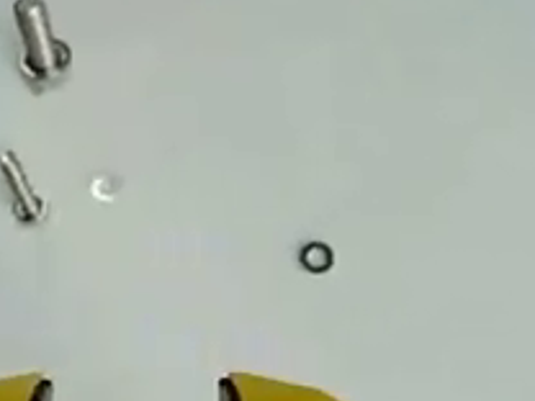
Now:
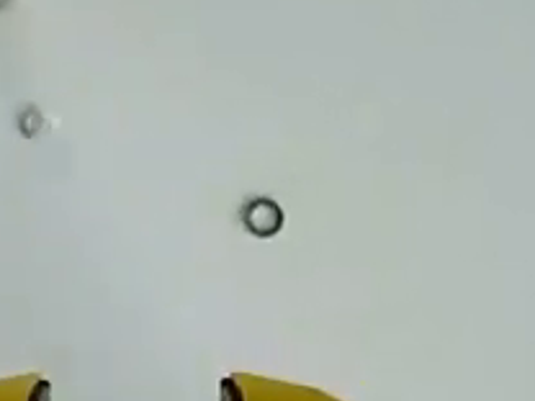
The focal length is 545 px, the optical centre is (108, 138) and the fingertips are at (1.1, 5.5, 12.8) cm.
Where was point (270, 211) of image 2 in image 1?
[322, 252]
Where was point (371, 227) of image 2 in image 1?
[404, 257]
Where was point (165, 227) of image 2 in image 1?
[234, 271]
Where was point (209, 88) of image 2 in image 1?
[257, 149]
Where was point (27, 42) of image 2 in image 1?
[89, 113]
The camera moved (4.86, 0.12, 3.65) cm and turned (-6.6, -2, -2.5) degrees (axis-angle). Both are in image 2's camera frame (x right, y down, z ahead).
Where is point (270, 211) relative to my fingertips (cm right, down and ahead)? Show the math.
Same point in image 1: (322, 252)
Lens distortion: too large to triangulate
Estimated depth ≈ 24.2 cm
Right of the camera ≈ 7.4 cm
Down from the camera ≈ 3.4 cm
From the fingertips = (right, down, depth) - fingertips = (7.4, 3.4, 24.2) - (1.1, 5.5, 12.8) = (6.3, -2.1, 11.4) cm
Would closing now pinch that exact spot? no
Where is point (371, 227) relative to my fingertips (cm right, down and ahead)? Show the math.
Same point in image 1: (404, 257)
Lens distortion: too large to triangulate
Estimated depth ≈ 23.1 cm
Right of the camera ≈ 12.3 cm
Down from the camera ≈ 4.2 cm
From the fingertips = (right, down, depth) - fingertips = (12.3, 4.2, 23.1) - (1.1, 5.5, 12.8) = (11.2, -1.3, 10.3) cm
Would closing now pinch that exact spot? no
